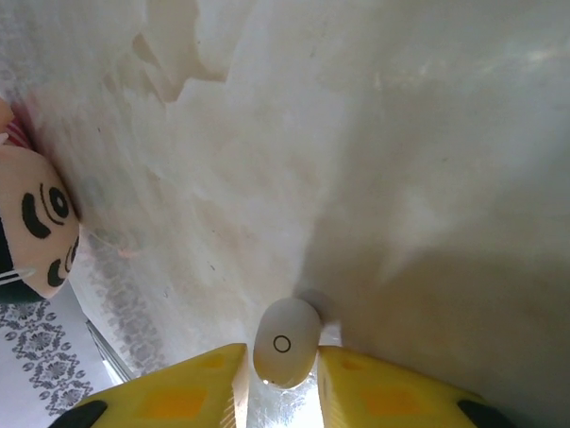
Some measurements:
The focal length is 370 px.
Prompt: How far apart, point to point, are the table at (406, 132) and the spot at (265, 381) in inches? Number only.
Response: 2.6

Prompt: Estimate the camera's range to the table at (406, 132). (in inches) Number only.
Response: 2.2

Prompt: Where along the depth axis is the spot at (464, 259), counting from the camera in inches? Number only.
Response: 2.2

